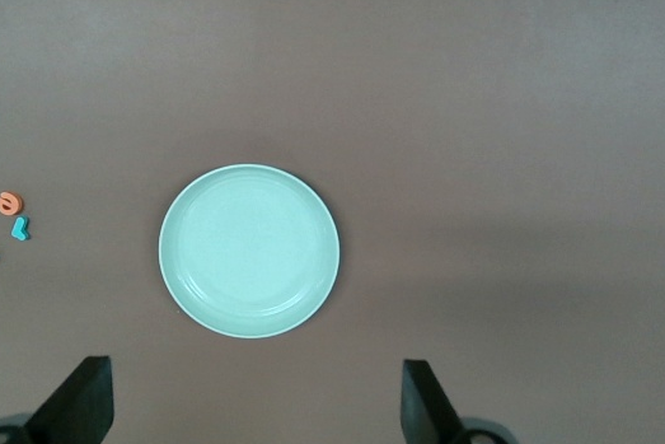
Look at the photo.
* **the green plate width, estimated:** 19.8 cm.
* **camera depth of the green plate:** 55.7 cm.
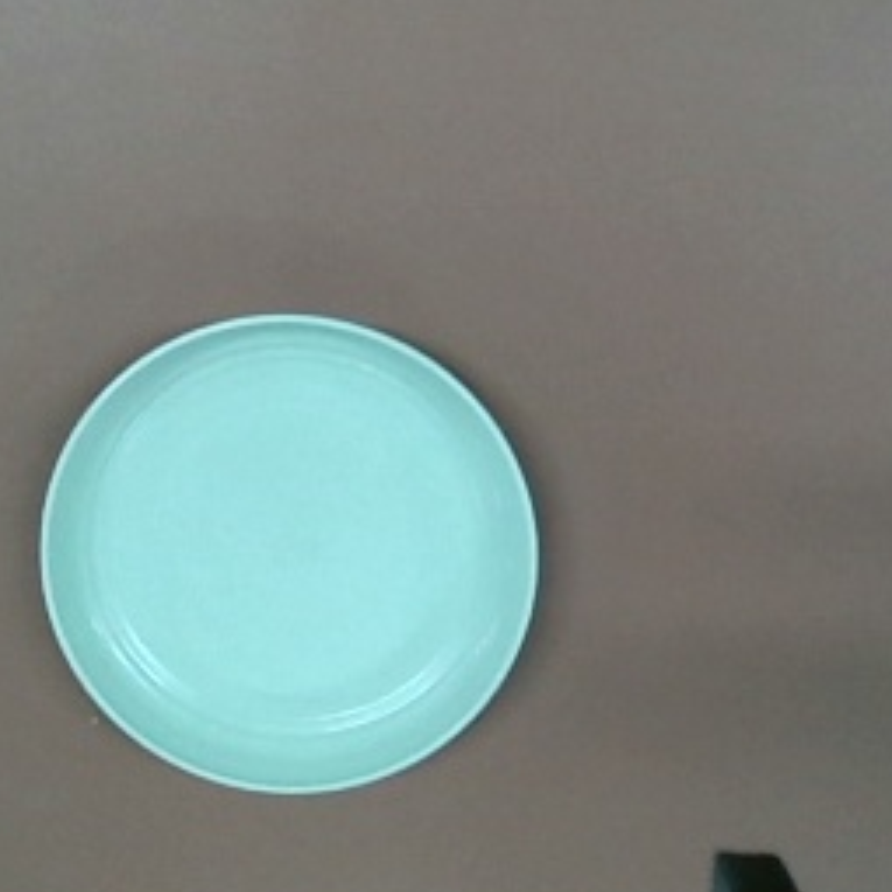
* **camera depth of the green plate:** 55.8 cm.
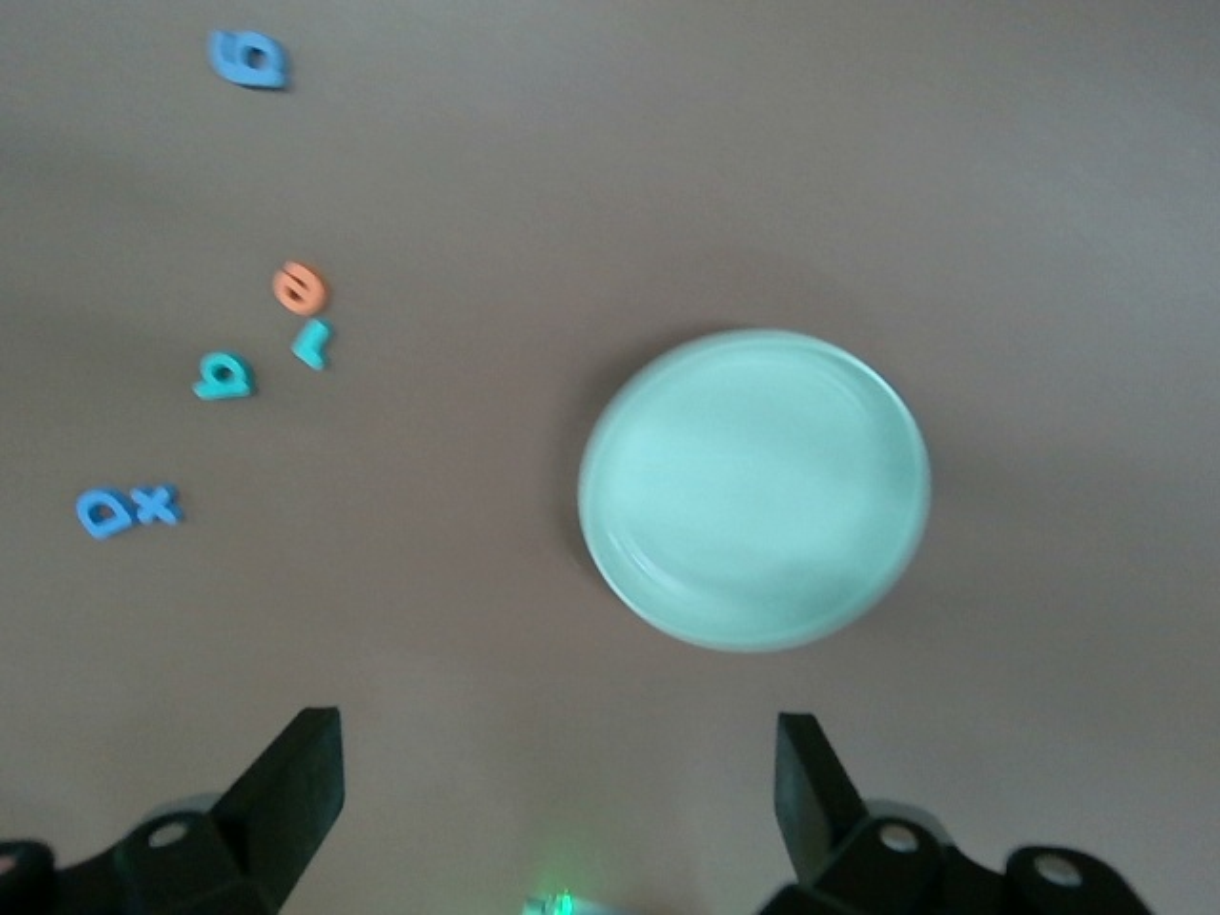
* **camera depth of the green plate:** 44.4 cm.
